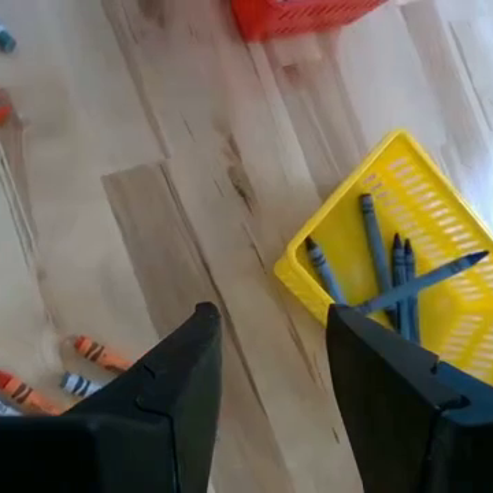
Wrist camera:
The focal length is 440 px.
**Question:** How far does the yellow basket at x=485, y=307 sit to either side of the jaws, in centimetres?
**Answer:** 15.7 cm to the right

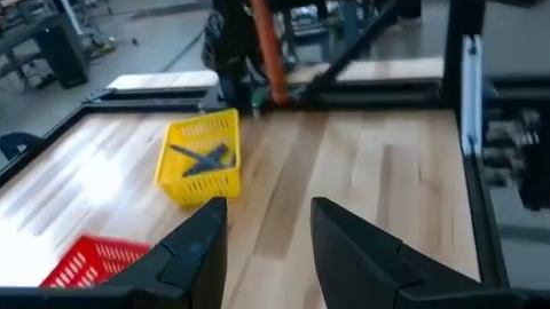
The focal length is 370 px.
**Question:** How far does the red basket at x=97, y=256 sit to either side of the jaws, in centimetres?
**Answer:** 17.5 cm to the left

